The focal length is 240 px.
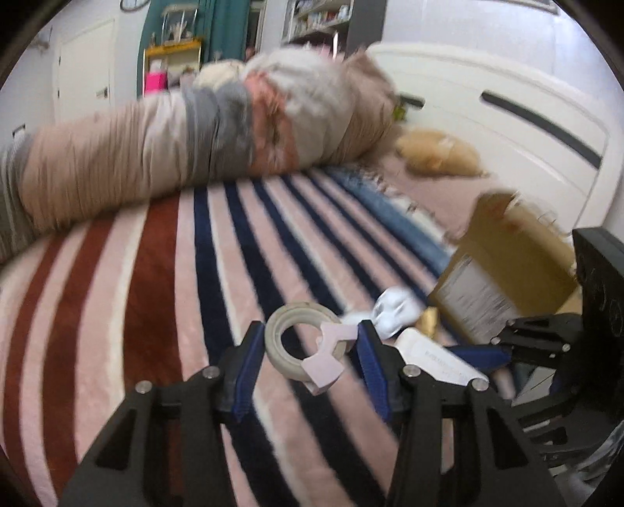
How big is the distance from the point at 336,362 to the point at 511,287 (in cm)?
22.4

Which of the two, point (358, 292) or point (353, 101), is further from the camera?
point (353, 101)

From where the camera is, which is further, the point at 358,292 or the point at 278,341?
the point at 358,292

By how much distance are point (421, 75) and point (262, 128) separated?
2.960 feet

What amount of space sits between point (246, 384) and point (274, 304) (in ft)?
0.679

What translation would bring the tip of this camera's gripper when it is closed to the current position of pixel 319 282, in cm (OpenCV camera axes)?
(1.2, -1.1, 19.1)

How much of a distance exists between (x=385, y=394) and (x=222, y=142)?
519 millimetres

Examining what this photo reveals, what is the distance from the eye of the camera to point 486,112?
0.572 metres

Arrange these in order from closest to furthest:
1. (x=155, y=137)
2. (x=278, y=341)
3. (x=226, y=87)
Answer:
(x=278, y=341) < (x=155, y=137) < (x=226, y=87)

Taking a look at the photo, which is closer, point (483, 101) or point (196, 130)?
point (196, 130)

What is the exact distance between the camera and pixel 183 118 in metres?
0.367

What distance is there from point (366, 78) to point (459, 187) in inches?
16.31

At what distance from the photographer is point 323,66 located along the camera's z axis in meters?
0.427

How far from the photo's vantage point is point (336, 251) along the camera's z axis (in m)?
0.377

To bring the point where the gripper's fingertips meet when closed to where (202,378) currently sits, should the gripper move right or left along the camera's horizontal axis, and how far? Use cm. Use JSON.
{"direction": "left", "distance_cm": 3.8}

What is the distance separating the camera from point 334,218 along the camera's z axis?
1.492ft

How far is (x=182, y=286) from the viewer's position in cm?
28.4

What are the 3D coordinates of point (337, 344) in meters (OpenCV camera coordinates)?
(0.013, 0.039, 0.113)

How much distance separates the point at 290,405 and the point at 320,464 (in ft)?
0.215

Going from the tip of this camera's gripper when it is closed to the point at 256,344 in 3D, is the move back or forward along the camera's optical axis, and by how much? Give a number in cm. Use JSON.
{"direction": "back", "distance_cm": 3.1}

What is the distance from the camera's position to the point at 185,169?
1.397 ft

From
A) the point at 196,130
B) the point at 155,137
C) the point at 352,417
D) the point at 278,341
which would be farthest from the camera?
the point at 196,130

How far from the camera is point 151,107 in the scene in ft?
1.105

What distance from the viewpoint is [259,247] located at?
1.192 feet

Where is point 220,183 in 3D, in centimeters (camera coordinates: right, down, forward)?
(-21.9, -19.5, 52.6)

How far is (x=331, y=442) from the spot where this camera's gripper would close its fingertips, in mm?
132

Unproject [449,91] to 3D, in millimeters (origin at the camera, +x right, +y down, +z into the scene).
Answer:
(580, -727, 681)
